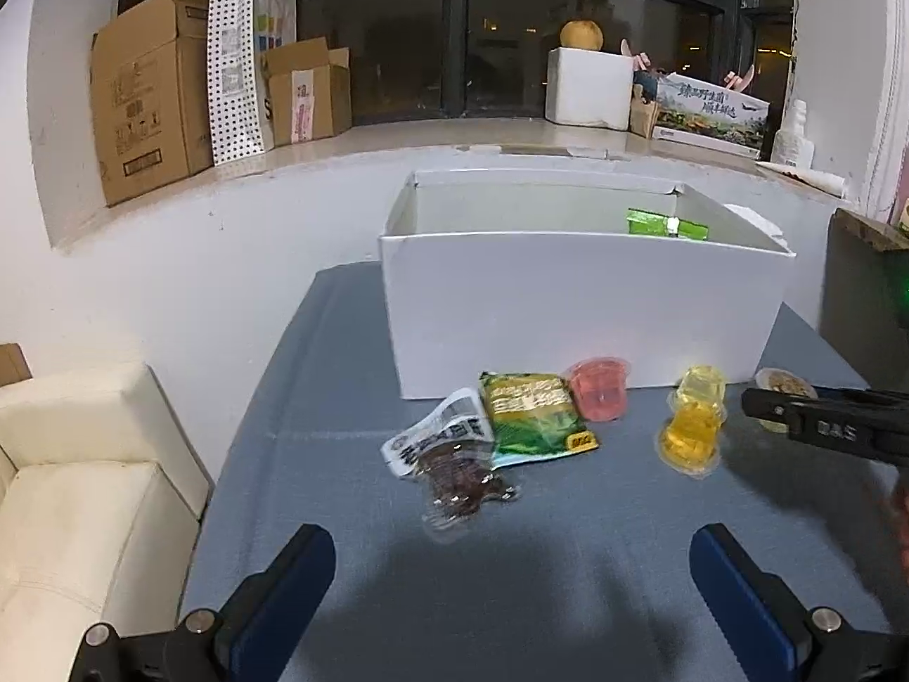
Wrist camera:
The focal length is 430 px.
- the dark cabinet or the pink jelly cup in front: pink jelly cup
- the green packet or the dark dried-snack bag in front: dark dried-snack bag
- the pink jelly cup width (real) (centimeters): 4.0
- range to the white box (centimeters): 26.5
